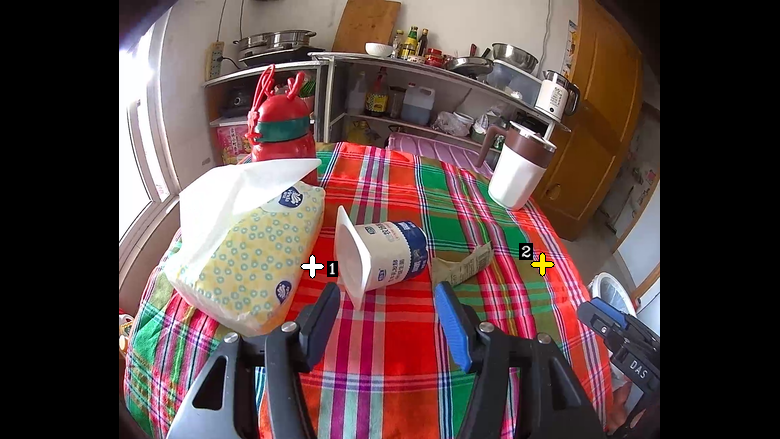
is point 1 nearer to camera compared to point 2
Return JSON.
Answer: {"value": true}
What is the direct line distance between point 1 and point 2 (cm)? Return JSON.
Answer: {"value_cm": 28}
